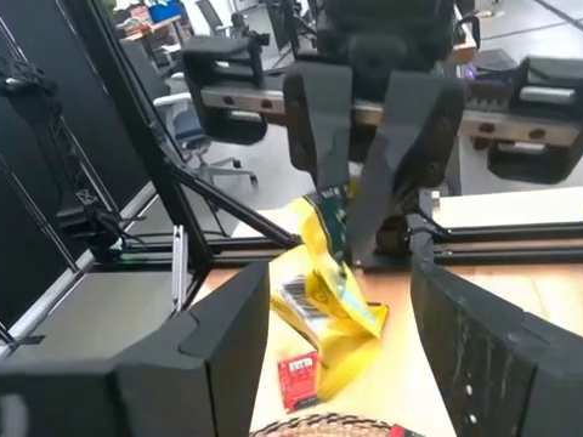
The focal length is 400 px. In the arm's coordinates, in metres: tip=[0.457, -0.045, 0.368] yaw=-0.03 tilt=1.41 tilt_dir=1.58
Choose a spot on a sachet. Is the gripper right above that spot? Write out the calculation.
Sachet: at (328, 285)
Going straight down, the gripper lands at: (342, 330)
Offset right in the image ≈ -0.001 m
Offset up in the image ≈ 0.005 m
Image right, in the arm's axes = (cos(yaw), sin(yaw)) = (cos(-0.03), sin(-0.03)) = (1.000, -0.030)
Image up, in the arm's axes = (-sin(yaw), cos(yaw)) = (0.030, 1.000)
Move = offset right × image right + offset up × image up = -0.001 × (1.000, -0.030) + 0.005 × (0.030, 1.000) = (-0.001, 0.005) m
New position = tip + move = (0.457, -0.045) + (-0.001, 0.005) = (0.456, -0.040) m
Length of the move = √((-0.001)² + 0.005²) = 0.005 m
Lined up (within 0.02 m)? 0.005 < 0.02, so yes
